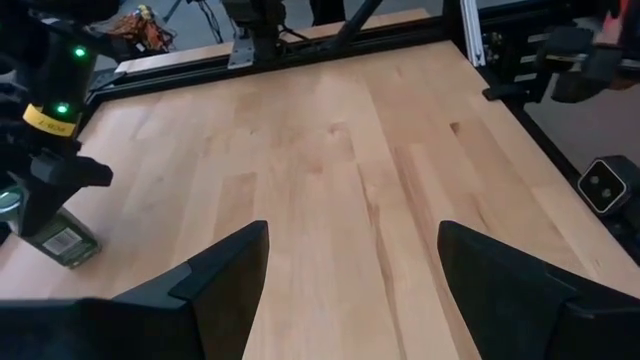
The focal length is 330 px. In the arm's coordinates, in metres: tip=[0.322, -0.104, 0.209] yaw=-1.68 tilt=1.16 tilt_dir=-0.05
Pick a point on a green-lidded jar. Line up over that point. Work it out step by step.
Green-lidded jar: at (65, 240)
Going straight down, the gripper lands: below the image
Offset right in the image ≈ -0.333 m
Offset up in the image ≈ 0.155 m
Image right, in the arm's axes = (cos(yaw), sin(yaw)) = (cos(-1.68), sin(-1.68)) = (-0.109, -0.994)
Image up, in the arm's axes = (-sin(yaw), cos(yaw)) = (0.994, -0.109)
Move = offset right · image right + offset up · image up = -0.333 · (-0.109, -0.994) + 0.155 · (0.994, -0.109) = (0.190, 0.314) m
Target = tip + move = (0.322, -0.104) + (0.190, 0.314) = (0.512, 0.210) m
Length of the move = √(0.190² + 0.314²) = 0.367 m
Lined up to begin with (within 0.02 m)? 0.367 ≥ 0.02, so no
